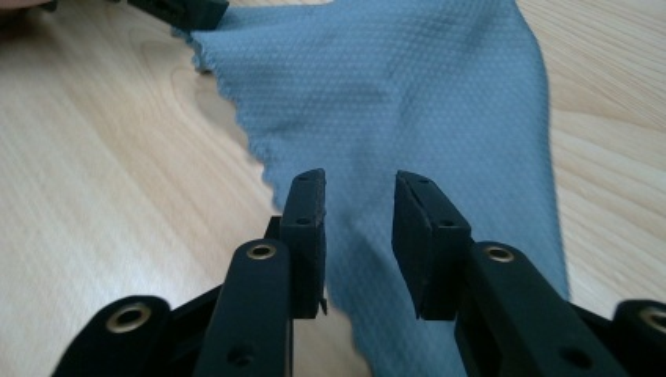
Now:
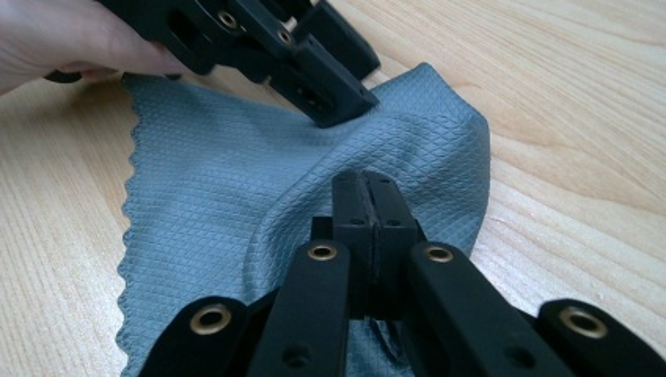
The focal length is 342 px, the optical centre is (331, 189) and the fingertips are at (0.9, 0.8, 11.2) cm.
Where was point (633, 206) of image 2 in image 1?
[606, 117]
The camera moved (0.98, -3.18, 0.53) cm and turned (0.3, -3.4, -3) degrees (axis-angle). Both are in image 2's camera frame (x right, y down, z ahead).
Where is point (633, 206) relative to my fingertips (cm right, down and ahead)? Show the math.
Same point in image 1: (606, 117)
Lens distortion: small
With the camera's turn undone = (606, 117) rotated by (-0.3, 3.4, 3) degrees = (644, 131)
Parallax in y = 131 - 206 = -75 px
Pixels from centre = 131 - 189 = -58 px
Depth = (focal length · move down - pixels from centre · move ahead) / parallax = (342 · (-3.18) - (-58) · 0.53) / (-75) = (-1087.56 - (-30.74)) / (-75) = -1056.82 / (-75) = 14.1 cm
Right of the camera = (x - centre x) · depth / focal length = (633 - 331) · 14.1 / 342 = 12.5 cm
Down from the camera = (y - centre y) · depth / focal length = (206 - 189) · 14.1 / 342 = 0.7 cm
From the fingertips = (right, down, depth) - fingertips = (12.5, 0.7, 14.1) - (0.9, 0.8, 11.2) = (11.6, -0.1, 2.9) cm
Between the fingers? no
